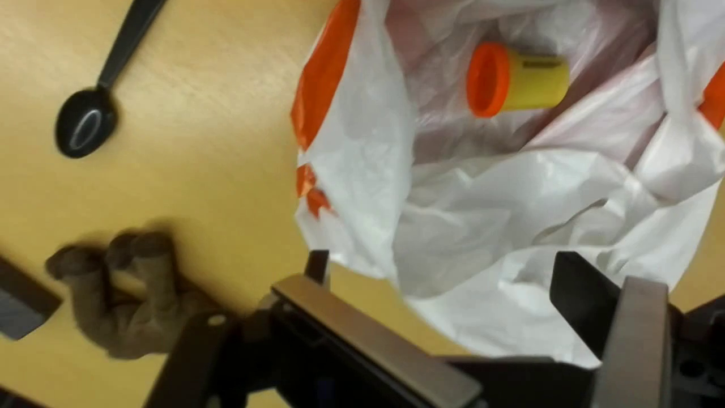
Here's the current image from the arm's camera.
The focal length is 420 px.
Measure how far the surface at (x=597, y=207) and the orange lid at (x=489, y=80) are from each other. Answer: about 13.3cm
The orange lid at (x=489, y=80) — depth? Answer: about 29.7cm
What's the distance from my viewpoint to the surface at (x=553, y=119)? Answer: about 32.6cm
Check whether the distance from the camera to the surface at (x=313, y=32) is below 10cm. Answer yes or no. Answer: no
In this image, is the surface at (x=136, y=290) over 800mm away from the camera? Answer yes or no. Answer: no
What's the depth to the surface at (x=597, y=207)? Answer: about 32.5cm
